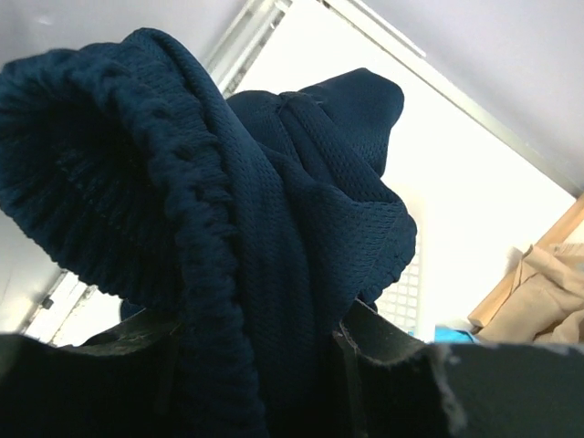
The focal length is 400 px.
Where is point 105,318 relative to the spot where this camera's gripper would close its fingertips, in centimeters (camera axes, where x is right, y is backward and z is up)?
(-18.3, -24.8, -8.3)

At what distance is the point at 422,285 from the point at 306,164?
1.002 ft

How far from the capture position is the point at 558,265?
1.538 ft

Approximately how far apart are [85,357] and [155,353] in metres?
0.02

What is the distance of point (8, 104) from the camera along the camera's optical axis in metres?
0.09

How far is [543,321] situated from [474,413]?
527 millimetres

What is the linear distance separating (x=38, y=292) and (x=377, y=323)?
39.4 cm

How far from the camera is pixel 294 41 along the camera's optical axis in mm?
470

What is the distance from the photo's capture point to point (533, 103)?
488mm

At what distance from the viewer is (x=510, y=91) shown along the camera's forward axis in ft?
1.61

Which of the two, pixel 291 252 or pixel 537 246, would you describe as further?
pixel 537 246

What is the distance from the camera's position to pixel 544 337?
449mm

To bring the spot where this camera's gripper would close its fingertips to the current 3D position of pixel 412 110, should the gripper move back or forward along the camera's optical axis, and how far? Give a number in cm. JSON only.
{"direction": "forward", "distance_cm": 35.1}

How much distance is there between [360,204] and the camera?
0.363 feet

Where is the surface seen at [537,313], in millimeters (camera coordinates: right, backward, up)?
(290, -465, -112)

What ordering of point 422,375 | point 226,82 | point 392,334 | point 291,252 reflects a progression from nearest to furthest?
1. point 422,375
2. point 392,334
3. point 291,252
4. point 226,82

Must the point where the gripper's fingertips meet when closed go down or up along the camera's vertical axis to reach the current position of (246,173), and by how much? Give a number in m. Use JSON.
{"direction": "up", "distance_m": 0.029}

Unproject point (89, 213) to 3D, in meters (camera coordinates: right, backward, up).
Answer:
(-0.058, -0.112, 0.002)

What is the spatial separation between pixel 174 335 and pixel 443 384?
0.194 ft

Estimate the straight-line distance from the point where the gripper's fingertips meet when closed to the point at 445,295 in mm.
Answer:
401

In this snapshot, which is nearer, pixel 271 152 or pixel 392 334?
pixel 392 334

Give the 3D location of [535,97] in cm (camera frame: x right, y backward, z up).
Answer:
(29.2, -47.7, 14.7)

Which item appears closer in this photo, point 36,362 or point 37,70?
point 36,362

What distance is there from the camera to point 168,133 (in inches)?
3.39

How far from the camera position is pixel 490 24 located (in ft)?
1.40

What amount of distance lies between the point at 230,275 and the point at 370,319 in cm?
3.2

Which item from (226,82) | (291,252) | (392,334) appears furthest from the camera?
(226,82)
